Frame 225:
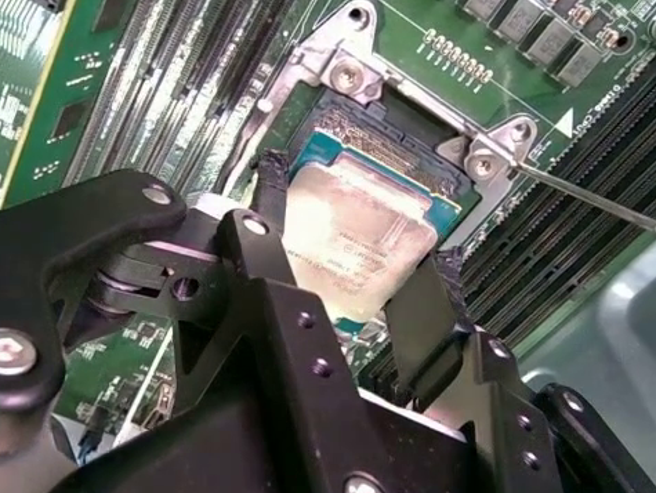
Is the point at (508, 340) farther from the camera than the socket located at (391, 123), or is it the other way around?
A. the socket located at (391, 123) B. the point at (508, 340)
B. the point at (508, 340)
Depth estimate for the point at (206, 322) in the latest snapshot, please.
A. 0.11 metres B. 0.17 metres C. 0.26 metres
A. 0.11 metres
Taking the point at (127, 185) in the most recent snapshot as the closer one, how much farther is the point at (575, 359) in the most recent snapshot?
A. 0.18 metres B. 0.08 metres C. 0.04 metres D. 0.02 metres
B. 0.08 metres
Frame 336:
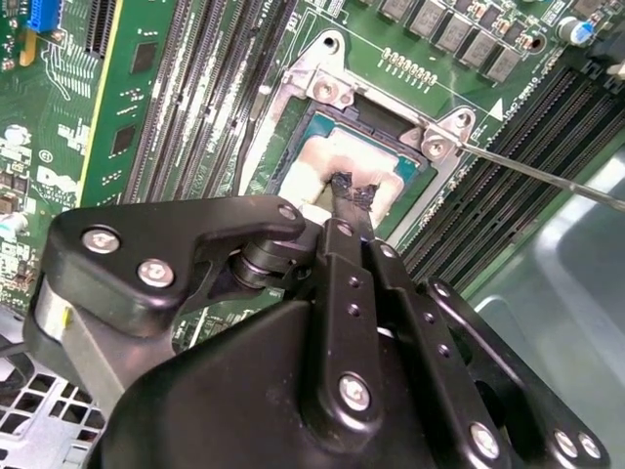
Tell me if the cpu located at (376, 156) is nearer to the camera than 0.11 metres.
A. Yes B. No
B. No
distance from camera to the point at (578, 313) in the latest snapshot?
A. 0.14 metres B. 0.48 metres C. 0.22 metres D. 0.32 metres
A. 0.14 metres
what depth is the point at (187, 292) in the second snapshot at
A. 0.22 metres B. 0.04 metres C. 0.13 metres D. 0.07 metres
D. 0.07 metres
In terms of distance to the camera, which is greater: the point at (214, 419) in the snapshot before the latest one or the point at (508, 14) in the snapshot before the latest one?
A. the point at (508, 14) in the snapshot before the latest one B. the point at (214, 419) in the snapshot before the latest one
A. the point at (508, 14) in the snapshot before the latest one
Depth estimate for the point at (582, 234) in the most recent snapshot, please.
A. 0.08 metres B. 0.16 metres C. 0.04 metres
B. 0.16 metres
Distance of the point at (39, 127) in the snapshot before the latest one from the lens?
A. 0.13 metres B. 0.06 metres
A. 0.13 metres
